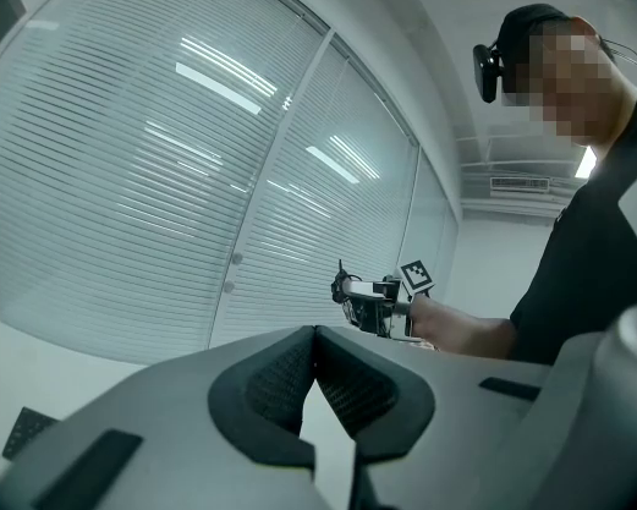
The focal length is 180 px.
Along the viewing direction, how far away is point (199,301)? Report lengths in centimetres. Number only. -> 58.7
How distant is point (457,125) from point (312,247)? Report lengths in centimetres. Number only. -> 327.9
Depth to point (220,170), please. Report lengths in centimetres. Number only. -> 54.9
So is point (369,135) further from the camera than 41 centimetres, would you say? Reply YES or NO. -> YES
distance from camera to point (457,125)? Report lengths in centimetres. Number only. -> 212.5
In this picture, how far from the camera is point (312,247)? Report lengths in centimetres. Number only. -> 87.4
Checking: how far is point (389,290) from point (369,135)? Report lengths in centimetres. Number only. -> 108.6
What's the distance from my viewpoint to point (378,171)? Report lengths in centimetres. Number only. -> 112.6
